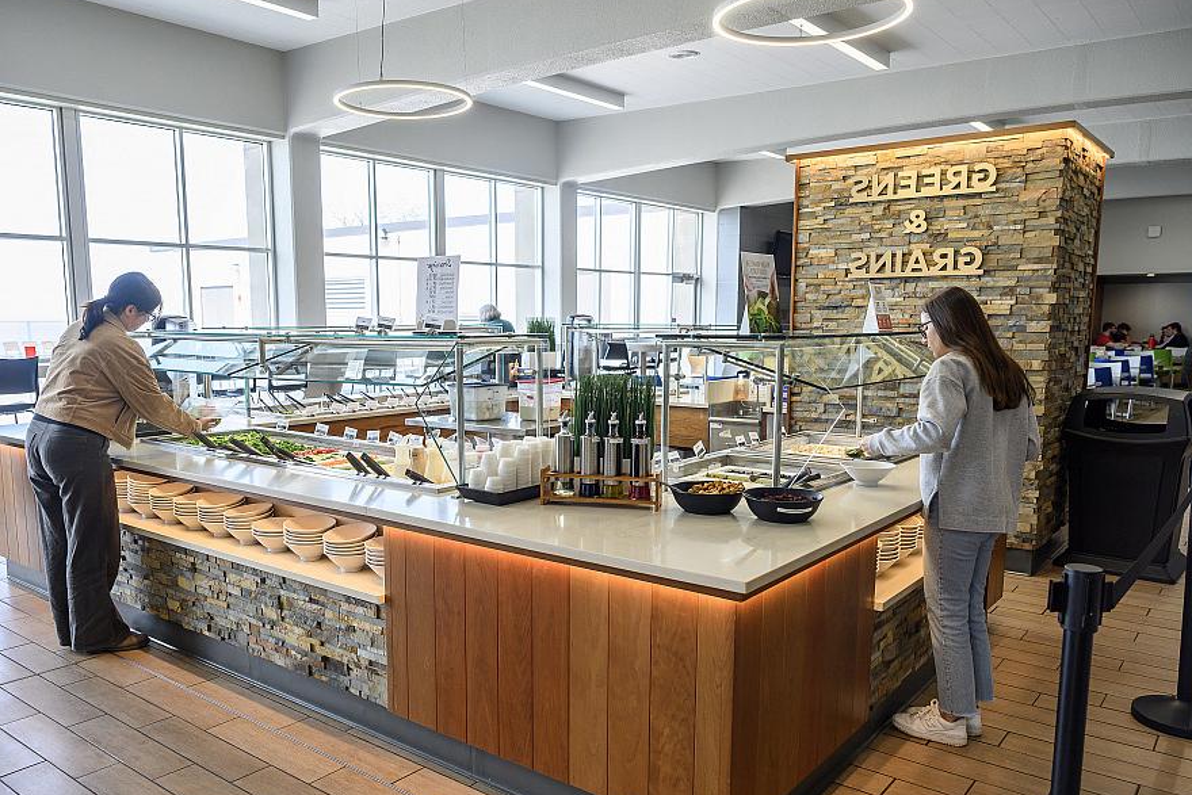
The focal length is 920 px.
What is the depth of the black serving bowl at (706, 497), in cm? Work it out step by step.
Edges: (669, 488), (744, 488)
Actual span ~ 24.7 cm
Apparent span = 744 - 669 = 75 px
Distance from the camera = focal length * actual span / apparent span = 920 * 24.7 / 75 = 303.0 cm
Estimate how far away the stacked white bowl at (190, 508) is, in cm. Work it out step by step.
Edges: (194, 492), (194, 530)
Actual span ~ 16.8 cm
Apparent span = 530 - 492 = 38 px
Distance from the camera = focal length * actual span / apparent span = 920 * 16.8 / 38 = 406.7 cm
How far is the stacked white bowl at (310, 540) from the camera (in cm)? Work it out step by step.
Edges: (283, 523), (336, 523)
Actual span ~ 20.3 cm
Apparent span = 336 - 283 = 53 px
Distance from the camera = focal length * actual span / apparent span = 920 * 20.3 / 53 = 352.4 cm
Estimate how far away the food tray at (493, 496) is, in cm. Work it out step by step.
Edges: (459, 495), (540, 494)
Actual span ~ 27.8 cm
Apparent span = sqrt((540 - 459)**2 + (495 - 494)**2) = 81 px
Distance from the camera = focal length * actual span / apparent span = 920 * 27.8 / 81 = 315.8 cm
